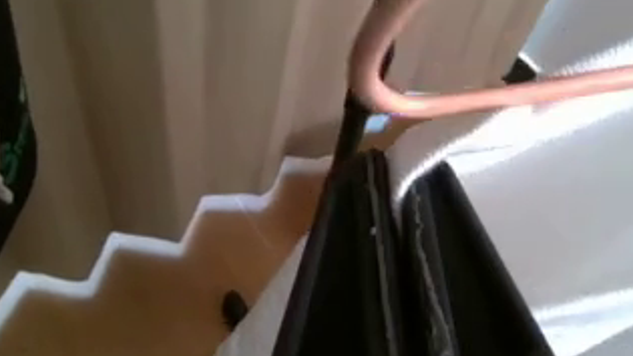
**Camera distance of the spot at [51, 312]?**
119.8 centimetres.

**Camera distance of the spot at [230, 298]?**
124.6 centimetres.

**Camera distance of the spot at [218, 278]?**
129.3 centimetres.

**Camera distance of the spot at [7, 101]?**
45.3 centimetres.

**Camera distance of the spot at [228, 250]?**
134.0 centimetres.

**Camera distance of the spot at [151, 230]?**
126.0 centimetres.

